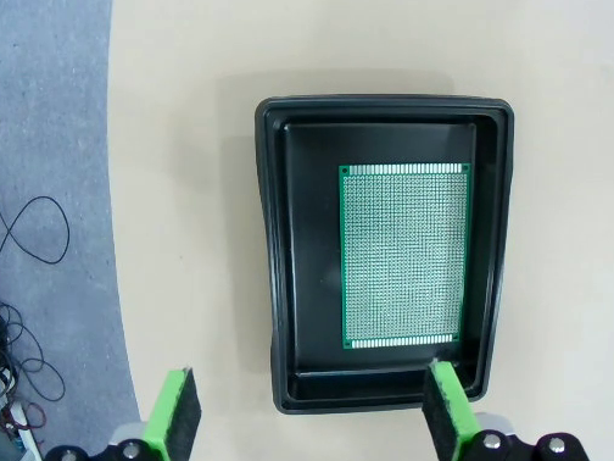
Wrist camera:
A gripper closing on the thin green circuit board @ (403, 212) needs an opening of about 7.9 cm.
